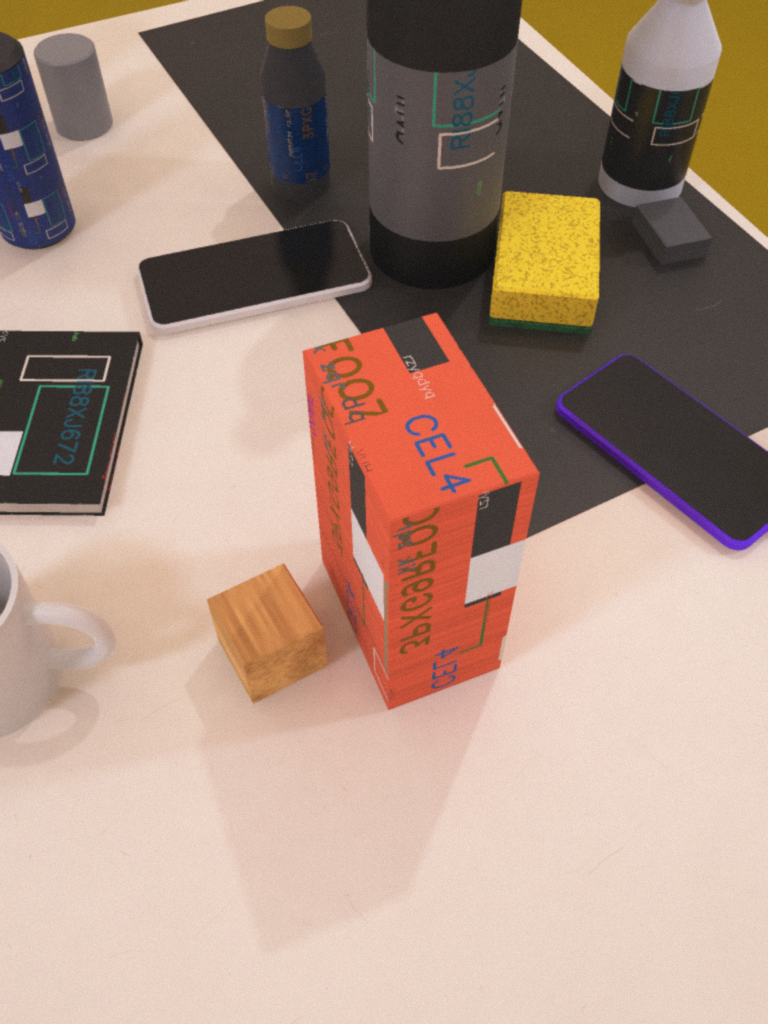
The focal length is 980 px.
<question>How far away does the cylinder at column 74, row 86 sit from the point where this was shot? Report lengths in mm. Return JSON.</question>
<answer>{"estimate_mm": 734}</answer>
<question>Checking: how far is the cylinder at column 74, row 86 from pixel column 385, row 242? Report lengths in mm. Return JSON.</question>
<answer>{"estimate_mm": 284}</answer>
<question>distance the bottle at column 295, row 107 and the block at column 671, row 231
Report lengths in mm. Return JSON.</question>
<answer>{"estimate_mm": 271}</answer>
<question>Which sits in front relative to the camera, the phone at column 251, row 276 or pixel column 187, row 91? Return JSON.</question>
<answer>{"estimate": "phone at column 251, row 276"}</answer>
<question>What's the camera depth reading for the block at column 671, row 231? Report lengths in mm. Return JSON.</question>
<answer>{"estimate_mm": 675}</answer>
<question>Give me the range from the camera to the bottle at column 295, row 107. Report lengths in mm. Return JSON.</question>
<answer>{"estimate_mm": 663}</answer>
